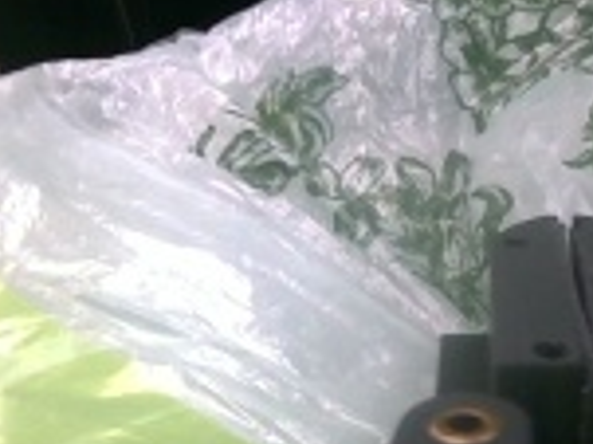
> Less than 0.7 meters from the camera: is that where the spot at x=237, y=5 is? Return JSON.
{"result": false}
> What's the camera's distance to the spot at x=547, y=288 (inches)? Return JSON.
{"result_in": 3.6}
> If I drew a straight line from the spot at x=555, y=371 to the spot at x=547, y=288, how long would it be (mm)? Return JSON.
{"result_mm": 18}
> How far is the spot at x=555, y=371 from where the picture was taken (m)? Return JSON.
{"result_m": 0.077}
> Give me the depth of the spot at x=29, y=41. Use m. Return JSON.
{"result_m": 1.519}
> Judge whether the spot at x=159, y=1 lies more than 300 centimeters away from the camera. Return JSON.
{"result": false}
